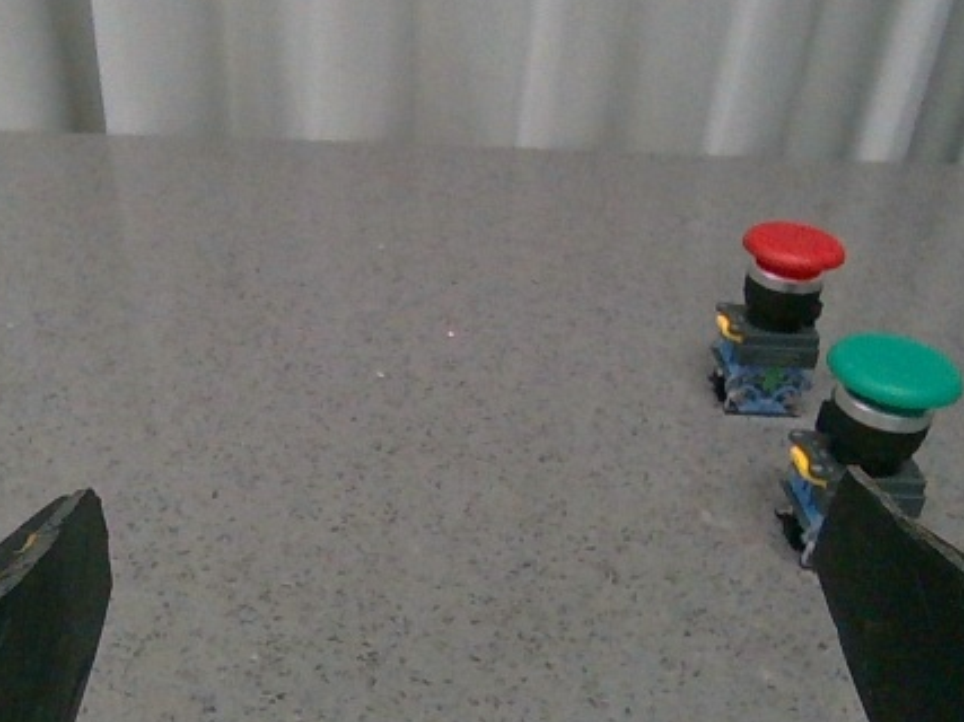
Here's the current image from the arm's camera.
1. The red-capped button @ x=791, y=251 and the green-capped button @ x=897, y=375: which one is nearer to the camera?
Pretty sure it's the green-capped button.
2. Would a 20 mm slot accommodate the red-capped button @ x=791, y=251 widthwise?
no
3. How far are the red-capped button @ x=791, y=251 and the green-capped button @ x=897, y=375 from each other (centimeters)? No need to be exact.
Somewhere around 9 cm.
